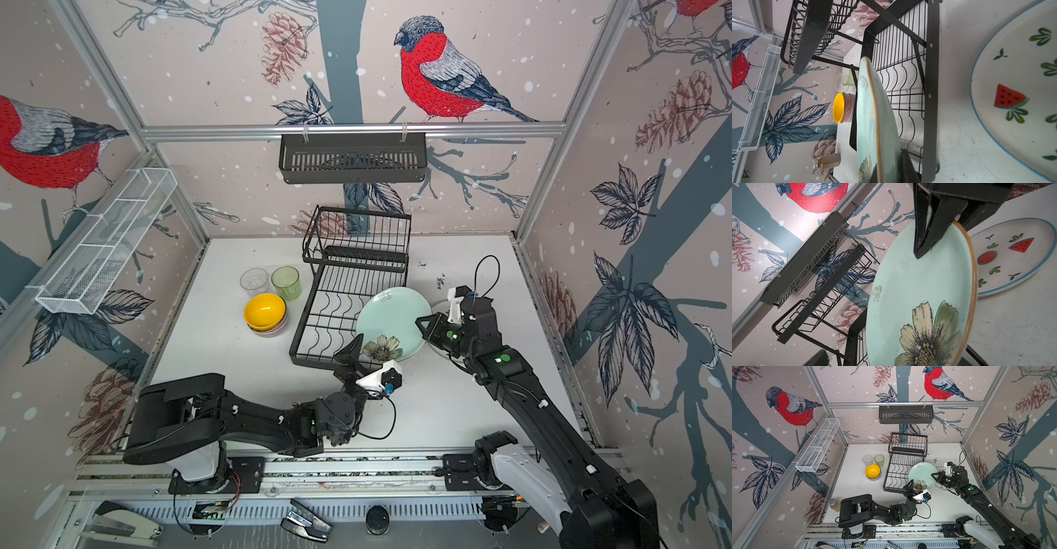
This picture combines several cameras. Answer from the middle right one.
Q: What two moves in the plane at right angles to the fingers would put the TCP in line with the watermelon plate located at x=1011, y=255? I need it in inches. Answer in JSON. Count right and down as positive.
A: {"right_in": 9.9, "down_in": -1.2}
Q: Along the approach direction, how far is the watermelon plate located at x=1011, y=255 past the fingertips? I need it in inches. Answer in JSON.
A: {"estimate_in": 6.8}
